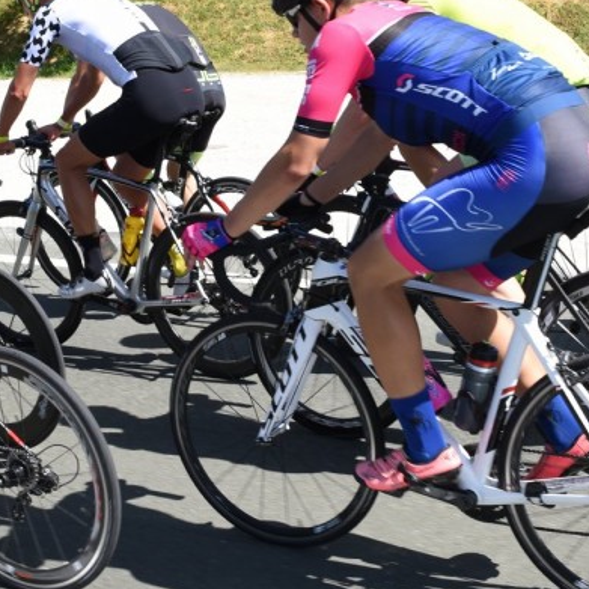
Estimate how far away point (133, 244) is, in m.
6.648
